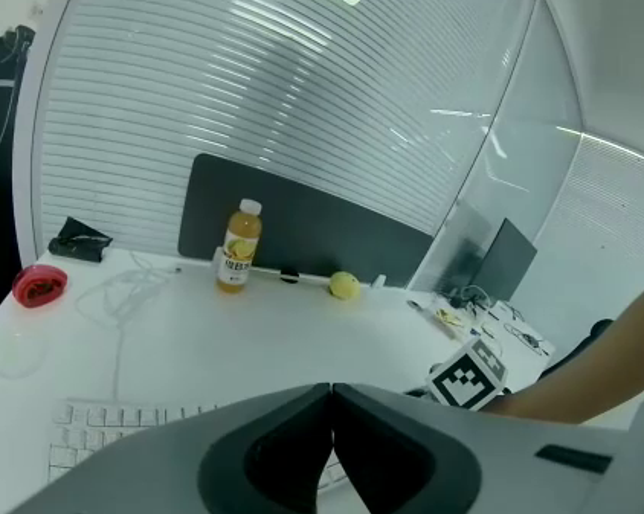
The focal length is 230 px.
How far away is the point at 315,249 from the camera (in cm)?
60.1

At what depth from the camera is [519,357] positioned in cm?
70.7

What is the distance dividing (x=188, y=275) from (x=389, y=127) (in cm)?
58.8

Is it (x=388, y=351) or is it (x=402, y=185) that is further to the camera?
(x=402, y=185)

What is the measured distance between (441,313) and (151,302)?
2.563 feet

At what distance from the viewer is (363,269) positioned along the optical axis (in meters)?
0.712

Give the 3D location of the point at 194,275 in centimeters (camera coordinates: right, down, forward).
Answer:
(-27.3, 3.7, 45.9)

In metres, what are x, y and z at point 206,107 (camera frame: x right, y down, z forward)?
(-0.214, -0.280, 0.368)

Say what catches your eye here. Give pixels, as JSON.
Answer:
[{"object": "keyboard", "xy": [109, 429]}]

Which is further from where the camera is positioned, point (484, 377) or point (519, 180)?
point (519, 180)

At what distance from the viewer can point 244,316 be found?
0.418m

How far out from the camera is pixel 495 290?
0.951 m

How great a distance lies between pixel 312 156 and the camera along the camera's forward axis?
49.7cm

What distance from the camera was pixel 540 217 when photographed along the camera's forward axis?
1.200 metres

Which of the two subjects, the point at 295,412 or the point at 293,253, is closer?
the point at 295,412

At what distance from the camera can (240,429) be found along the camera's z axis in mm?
62

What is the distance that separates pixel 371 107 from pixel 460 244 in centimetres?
71.5

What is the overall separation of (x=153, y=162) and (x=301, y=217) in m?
0.332
